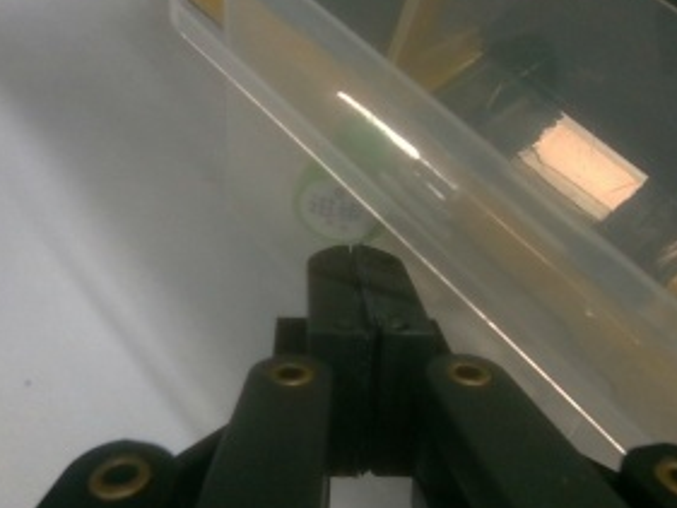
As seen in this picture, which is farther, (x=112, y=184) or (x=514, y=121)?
(x=514, y=121)

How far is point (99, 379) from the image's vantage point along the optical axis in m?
0.145

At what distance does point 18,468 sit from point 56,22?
177 mm

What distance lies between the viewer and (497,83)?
22.8 cm

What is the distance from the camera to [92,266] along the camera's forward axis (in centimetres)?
16.2

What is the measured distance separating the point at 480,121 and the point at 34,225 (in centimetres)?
17.5

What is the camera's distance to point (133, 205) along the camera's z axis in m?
0.175

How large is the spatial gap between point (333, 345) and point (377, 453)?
16mm

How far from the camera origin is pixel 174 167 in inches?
7.34

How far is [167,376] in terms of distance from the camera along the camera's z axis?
15.0cm

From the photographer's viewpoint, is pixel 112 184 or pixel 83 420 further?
pixel 112 184

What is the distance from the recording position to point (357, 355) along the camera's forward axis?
76mm

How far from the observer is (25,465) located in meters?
0.131

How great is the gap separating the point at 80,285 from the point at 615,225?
0.190m

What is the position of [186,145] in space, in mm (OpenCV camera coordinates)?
(-57, -41, 192)

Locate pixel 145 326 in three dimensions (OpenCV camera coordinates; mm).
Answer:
(-59, 22, 156)

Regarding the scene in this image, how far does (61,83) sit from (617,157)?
219mm

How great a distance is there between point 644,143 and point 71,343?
21.5cm

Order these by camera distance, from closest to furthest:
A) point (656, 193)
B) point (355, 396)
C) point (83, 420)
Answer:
point (355, 396), point (83, 420), point (656, 193)

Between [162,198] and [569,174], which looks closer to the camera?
[162,198]

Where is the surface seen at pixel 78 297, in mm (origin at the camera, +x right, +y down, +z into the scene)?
(-80, 13, 156)

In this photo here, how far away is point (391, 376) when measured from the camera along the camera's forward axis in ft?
0.249

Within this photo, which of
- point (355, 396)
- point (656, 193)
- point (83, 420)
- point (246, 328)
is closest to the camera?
point (355, 396)
